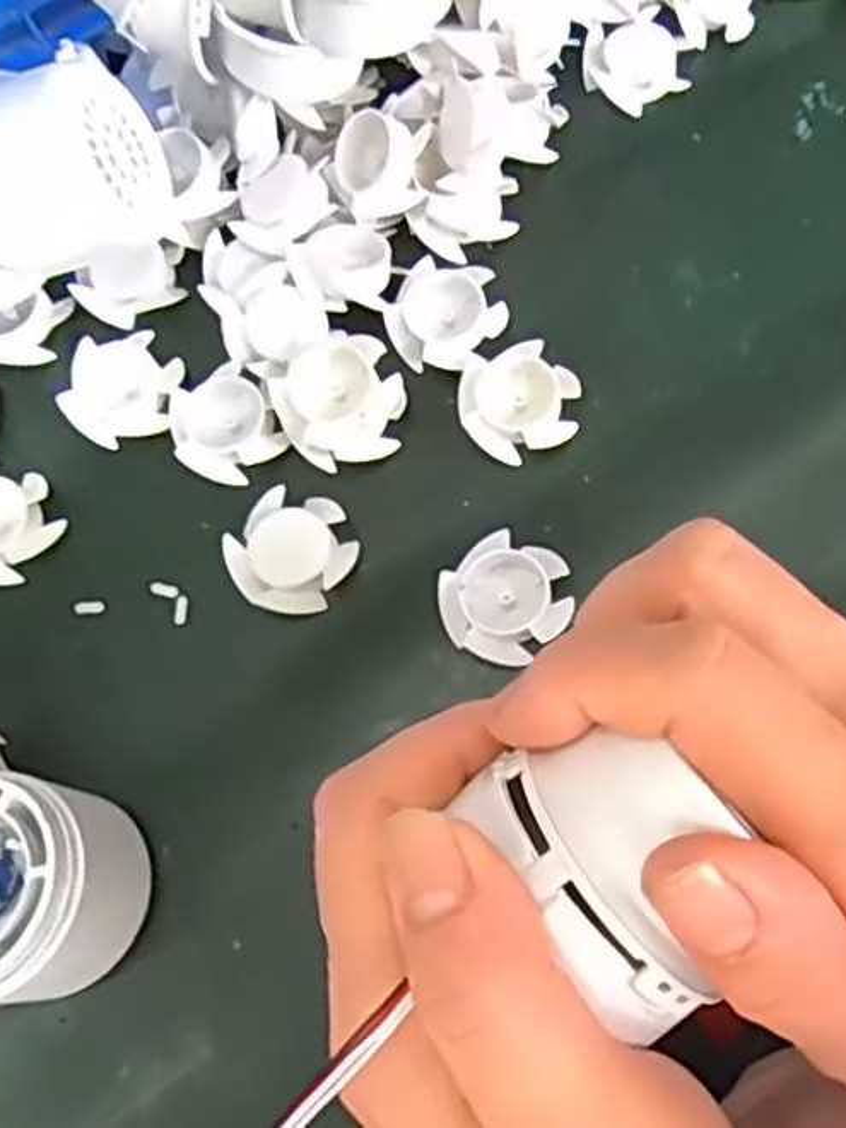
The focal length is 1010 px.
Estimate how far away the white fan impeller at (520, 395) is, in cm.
34.4
